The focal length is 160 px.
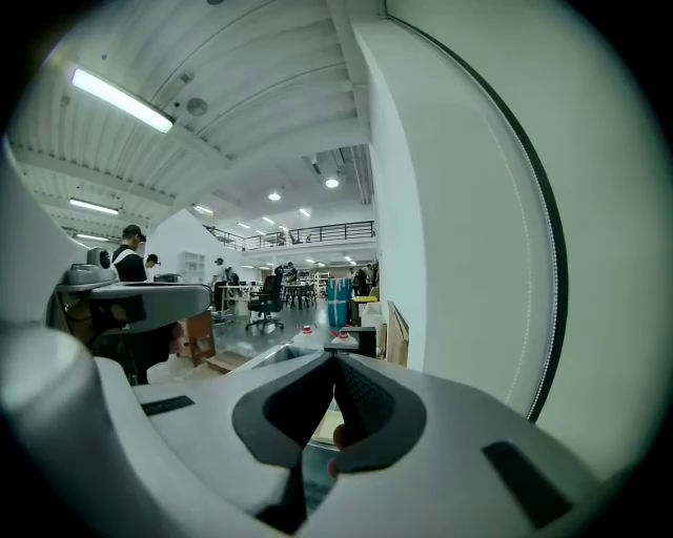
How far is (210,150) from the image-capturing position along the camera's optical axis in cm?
153.6

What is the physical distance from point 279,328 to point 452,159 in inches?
125.14

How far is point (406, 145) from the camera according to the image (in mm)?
193

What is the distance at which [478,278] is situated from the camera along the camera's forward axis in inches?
6.14

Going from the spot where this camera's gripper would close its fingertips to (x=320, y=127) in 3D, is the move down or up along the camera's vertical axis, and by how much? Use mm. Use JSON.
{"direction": "up", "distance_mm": 1786}

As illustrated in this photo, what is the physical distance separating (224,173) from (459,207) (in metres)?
2.97

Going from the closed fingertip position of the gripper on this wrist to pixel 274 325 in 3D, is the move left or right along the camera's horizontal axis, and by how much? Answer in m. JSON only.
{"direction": "left", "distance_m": 1.204}

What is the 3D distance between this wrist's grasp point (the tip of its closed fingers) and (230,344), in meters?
2.81

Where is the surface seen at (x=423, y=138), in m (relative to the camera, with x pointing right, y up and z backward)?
(0.132, 0.200, -0.180)

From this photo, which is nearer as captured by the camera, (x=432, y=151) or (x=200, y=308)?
(x=200, y=308)

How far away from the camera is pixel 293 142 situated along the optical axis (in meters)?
1.65

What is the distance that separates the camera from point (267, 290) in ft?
9.17

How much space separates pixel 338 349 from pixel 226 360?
2040mm

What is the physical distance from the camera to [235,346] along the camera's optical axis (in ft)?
6.67

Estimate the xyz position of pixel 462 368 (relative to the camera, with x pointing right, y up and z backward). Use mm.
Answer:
(165, -129, -155)

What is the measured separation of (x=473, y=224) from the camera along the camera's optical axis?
0.526ft

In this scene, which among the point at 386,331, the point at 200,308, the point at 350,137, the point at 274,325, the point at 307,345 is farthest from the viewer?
the point at 274,325

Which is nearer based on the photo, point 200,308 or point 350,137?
point 200,308

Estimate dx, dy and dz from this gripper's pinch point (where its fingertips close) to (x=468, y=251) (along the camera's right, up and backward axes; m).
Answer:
(0.170, 0.076, -0.055)

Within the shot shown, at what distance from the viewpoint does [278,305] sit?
2.71 meters

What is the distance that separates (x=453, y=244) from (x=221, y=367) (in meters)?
2.30

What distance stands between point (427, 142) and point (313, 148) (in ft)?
6.53

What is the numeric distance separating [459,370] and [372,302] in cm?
244.3

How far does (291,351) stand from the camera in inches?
29.16

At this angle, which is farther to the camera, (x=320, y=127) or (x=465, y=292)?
(x=320, y=127)

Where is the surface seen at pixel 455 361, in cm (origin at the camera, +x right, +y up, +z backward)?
(15.4, -11.8, -15.8)

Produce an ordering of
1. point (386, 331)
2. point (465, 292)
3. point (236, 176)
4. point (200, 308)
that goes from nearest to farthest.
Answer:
point (200, 308) < point (465, 292) < point (386, 331) < point (236, 176)
